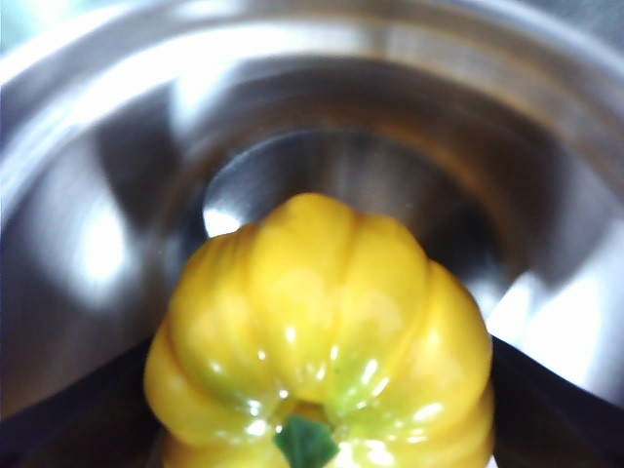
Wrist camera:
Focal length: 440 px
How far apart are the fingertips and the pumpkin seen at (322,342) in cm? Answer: 5.0 centimetres
